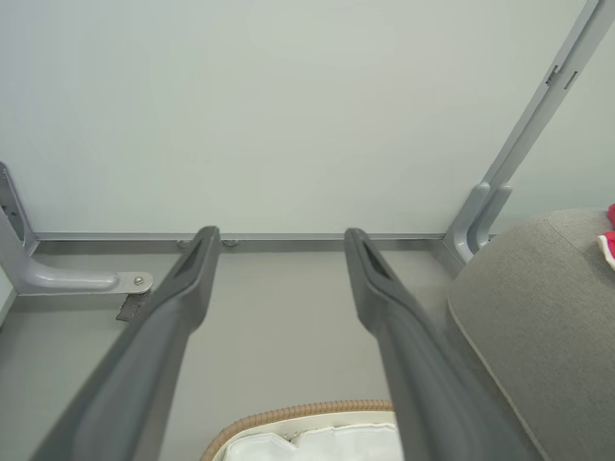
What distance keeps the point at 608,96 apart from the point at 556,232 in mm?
465

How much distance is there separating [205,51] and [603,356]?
62.7cm

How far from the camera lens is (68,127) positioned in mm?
431

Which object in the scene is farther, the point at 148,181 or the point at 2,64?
the point at 148,181

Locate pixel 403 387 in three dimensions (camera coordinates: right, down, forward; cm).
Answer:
(2.0, 3.2, 6.7)

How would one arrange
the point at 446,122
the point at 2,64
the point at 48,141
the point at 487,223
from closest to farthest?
the point at 2,64 < the point at 48,141 < the point at 446,122 < the point at 487,223

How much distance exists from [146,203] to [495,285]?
0.61m

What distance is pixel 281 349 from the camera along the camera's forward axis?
22.50 inches

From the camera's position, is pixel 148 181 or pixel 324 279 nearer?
pixel 148 181

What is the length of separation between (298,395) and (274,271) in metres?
0.27

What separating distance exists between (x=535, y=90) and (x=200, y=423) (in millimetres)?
843

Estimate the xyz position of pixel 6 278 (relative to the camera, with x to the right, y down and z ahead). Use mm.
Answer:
(-457, 75, 414)

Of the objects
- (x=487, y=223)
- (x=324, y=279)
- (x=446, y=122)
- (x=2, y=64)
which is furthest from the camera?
(x=487, y=223)

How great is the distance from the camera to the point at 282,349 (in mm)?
572

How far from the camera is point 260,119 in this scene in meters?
0.51

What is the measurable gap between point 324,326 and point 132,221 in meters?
0.43

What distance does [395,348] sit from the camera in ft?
0.23

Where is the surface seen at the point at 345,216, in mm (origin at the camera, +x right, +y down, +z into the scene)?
(86, -34, 714)

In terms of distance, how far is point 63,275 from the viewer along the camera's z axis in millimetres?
465

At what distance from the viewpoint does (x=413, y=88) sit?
555 millimetres

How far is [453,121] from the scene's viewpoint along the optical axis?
624 mm

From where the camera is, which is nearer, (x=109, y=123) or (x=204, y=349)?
(x=109, y=123)

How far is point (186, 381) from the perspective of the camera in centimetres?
48.6
